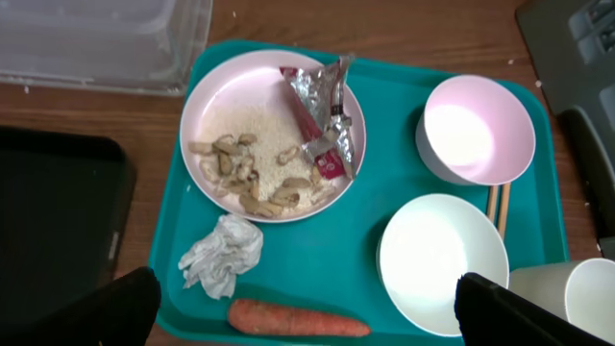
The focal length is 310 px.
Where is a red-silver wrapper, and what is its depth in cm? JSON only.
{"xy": [323, 121], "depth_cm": 29.2}
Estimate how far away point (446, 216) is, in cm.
30.5
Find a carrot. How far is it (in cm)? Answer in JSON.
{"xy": [257, 317], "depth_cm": 25.9}
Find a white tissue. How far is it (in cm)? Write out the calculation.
Pixel: (223, 255)
Endpoints: (201, 283), (249, 223)
Size in the image = sqrt((249 - 201)**2 + (283 - 223)**2) = 77 px
Actual size ~ 6.4 cm
Depth = focal length * actual size / size in the image = 310 * 6.4 / 77 = 25.8 cm
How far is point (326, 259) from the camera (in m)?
0.31
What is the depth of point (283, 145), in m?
0.32
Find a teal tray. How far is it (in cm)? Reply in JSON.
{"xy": [314, 273], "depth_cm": 30.1}
